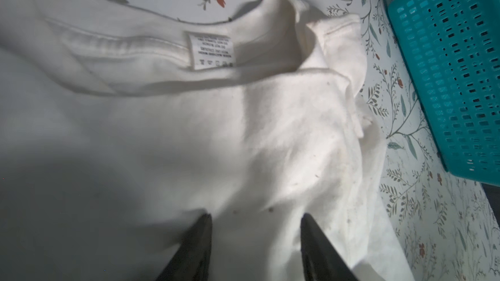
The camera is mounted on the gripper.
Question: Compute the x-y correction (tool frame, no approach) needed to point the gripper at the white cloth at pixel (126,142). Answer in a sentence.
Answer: In the wrist camera view, aligning the jaws with the white cloth at pixel (126,142) takes a move of 57 mm left and 39 mm up.

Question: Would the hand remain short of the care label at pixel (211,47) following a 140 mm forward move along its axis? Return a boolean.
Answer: false

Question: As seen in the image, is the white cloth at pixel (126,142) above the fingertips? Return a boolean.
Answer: True.

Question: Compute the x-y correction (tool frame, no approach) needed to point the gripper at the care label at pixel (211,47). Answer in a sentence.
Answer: The end effector points straight at the care label at pixel (211,47) after shifting 26 mm left and 69 mm up.

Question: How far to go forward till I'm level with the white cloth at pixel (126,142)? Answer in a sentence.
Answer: Counting only the direction the gripper points, the white cloth at pixel (126,142) is ahead of the jaw tips by 11 mm.

